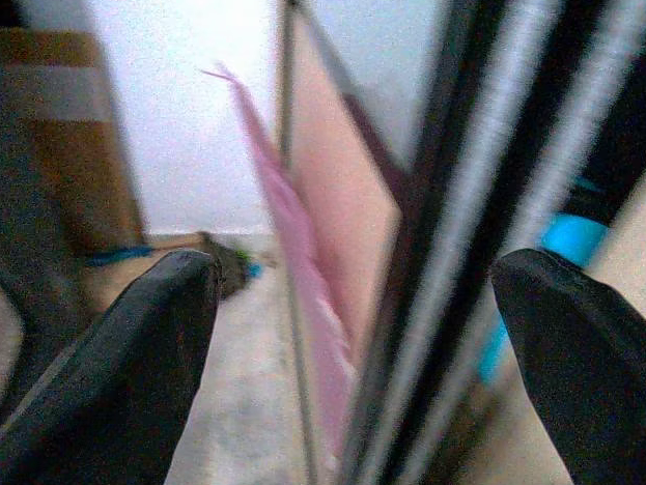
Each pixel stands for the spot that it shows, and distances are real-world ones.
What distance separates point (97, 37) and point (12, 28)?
145mm

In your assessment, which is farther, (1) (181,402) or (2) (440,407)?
(2) (440,407)

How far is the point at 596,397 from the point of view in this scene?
0.221ft

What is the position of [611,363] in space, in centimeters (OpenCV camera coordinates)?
(4.4, 1.8, 6.4)

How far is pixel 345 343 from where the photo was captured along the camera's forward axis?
1.154 ft

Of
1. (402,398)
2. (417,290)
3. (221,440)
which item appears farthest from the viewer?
(221,440)

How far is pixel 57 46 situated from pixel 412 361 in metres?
0.960

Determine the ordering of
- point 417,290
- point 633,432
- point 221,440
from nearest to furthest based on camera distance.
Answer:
1. point 633,432
2. point 417,290
3. point 221,440

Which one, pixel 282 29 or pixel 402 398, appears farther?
pixel 282 29

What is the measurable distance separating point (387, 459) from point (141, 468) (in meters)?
0.308

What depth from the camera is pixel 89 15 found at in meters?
0.841

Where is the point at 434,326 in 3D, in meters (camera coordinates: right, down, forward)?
(0.061, 0.046, 0.227)

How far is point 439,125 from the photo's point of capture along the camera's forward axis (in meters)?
0.167

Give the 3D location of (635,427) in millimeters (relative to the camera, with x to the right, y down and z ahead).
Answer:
(45, 26, 60)

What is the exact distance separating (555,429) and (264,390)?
0.930 meters

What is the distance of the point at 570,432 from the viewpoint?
0.074 metres

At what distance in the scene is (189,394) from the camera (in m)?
0.082

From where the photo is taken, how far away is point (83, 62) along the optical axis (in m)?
0.873

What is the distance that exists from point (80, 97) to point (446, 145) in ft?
3.137

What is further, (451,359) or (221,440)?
(221,440)

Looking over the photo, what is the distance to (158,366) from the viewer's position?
68 mm

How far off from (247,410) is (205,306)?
895mm

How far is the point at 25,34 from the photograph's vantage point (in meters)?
0.829
